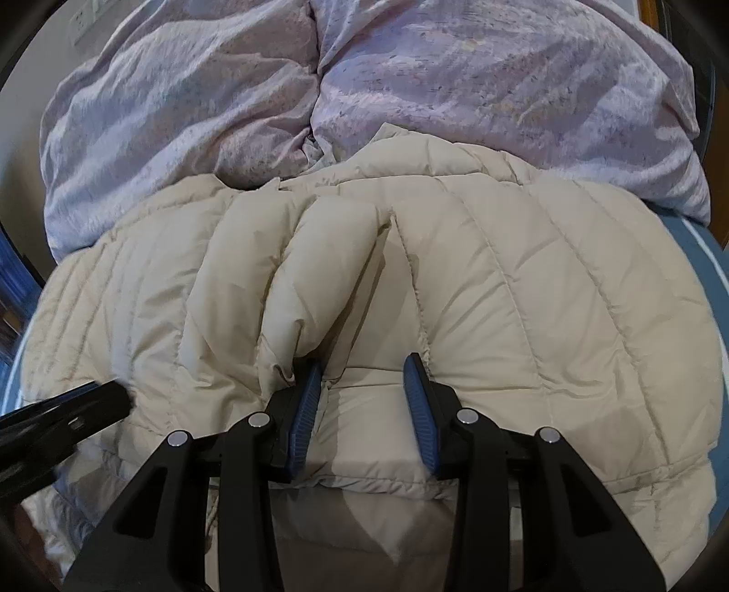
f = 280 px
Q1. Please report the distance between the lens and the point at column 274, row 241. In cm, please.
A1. Estimated at 10.9 centimeters.

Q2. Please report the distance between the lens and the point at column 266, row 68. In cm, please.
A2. Estimated at 20.4 centimeters.

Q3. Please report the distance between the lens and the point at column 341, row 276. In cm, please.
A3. Estimated at 10.3 centimeters.

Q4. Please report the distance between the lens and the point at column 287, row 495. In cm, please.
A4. Estimated at 7.8 centimeters.

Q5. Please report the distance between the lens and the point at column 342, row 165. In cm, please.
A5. Estimated at 20.6 centimeters.

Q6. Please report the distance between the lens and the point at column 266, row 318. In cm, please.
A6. Estimated at 9.8 centimeters.

